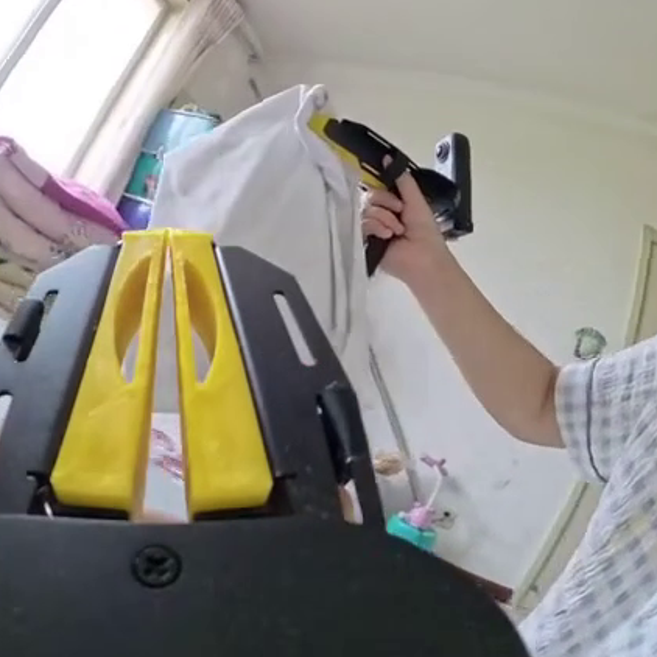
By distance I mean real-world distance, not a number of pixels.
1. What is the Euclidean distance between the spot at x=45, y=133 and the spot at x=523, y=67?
Around 5.1 m.
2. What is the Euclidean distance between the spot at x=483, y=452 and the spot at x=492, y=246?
Around 2.0 m.
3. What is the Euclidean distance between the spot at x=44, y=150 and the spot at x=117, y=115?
Around 0.9 m.
